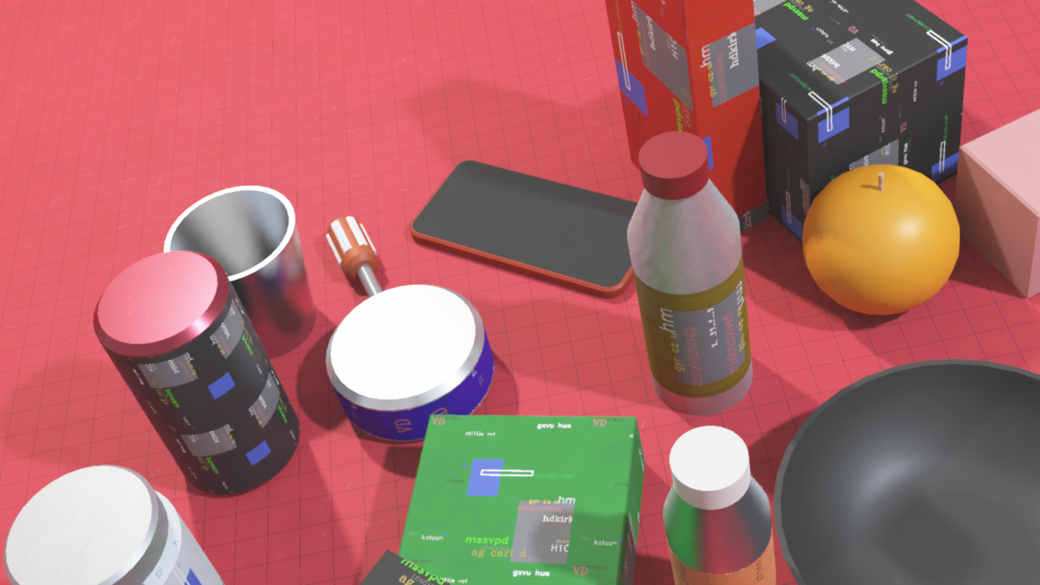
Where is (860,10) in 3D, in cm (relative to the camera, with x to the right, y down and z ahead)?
(18.0, -14.9, 72.8)

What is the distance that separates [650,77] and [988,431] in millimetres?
250

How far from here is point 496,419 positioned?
0.664 metres

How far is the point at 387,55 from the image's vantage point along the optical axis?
940mm

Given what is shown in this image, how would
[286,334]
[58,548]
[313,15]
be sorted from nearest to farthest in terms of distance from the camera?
1. [58,548]
2. [286,334]
3. [313,15]

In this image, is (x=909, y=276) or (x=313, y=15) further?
(x=313, y=15)

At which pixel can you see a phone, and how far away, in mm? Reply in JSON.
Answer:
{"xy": [530, 227], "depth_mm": 792}

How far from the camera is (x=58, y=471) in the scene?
0.743 m

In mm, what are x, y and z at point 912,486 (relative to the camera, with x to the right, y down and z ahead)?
(182, 90, 637)

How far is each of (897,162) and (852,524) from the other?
0.213 m

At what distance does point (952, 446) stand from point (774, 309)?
0.127 m

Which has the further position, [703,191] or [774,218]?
[774,218]

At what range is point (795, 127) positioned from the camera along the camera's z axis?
695 mm

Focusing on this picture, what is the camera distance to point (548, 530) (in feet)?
2.022

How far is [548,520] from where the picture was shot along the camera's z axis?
24.40 inches

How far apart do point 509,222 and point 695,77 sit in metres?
0.165

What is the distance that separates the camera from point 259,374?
67.4 centimetres

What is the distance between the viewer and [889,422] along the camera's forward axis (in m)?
0.642
